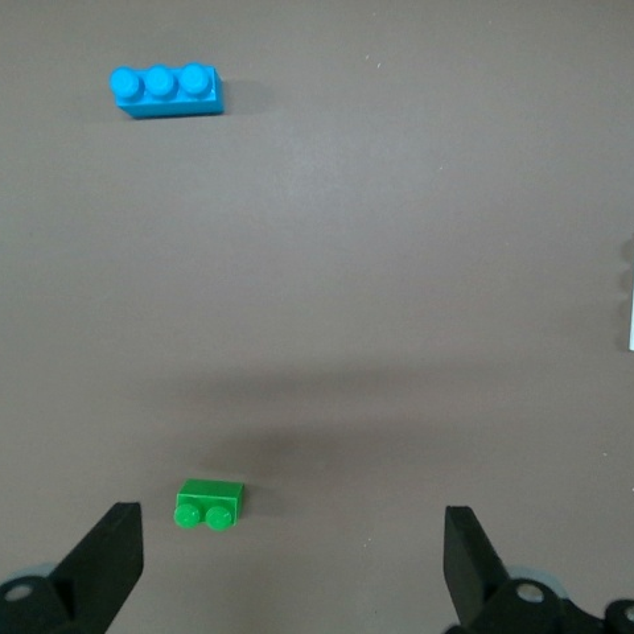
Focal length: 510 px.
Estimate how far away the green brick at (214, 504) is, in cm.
52.6
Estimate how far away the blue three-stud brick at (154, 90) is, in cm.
45.8
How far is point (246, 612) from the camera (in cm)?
58.7
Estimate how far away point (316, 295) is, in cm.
53.7
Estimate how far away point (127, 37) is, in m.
0.500
